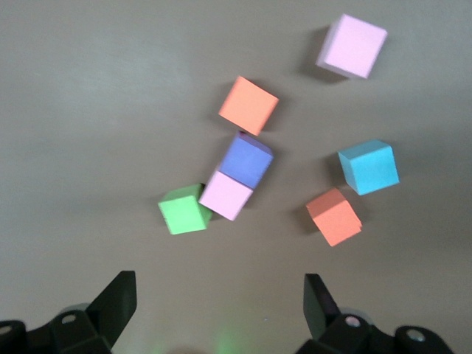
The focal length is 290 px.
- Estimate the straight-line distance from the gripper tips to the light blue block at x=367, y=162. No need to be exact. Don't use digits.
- Thirty-three centimetres.
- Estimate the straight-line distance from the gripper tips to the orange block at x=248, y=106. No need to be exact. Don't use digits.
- Twenty-eight centimetres.
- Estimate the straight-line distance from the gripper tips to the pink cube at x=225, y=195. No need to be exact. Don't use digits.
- Twenty-seven centimetres.
